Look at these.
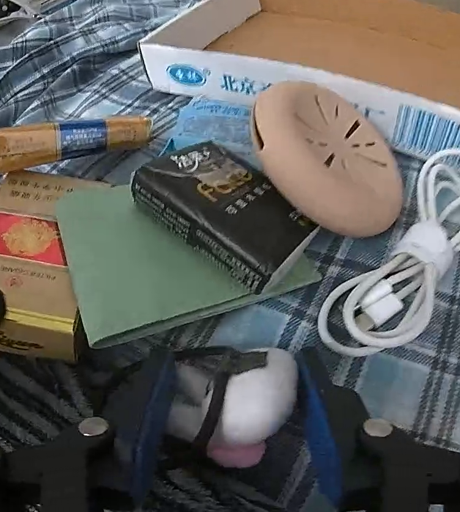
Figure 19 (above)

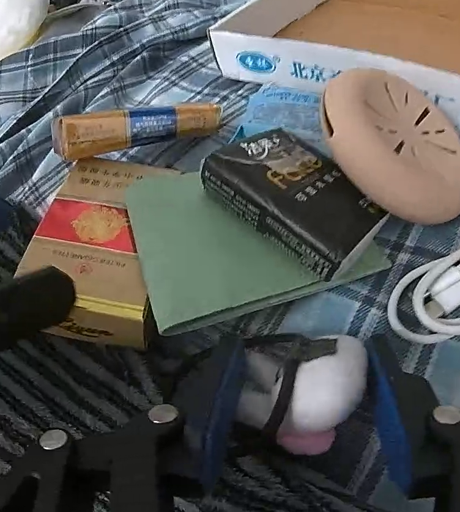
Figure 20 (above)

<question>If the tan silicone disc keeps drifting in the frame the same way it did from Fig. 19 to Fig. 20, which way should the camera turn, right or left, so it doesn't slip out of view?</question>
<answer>Right.</answer>
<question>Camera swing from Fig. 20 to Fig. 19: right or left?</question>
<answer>Right.</answer>
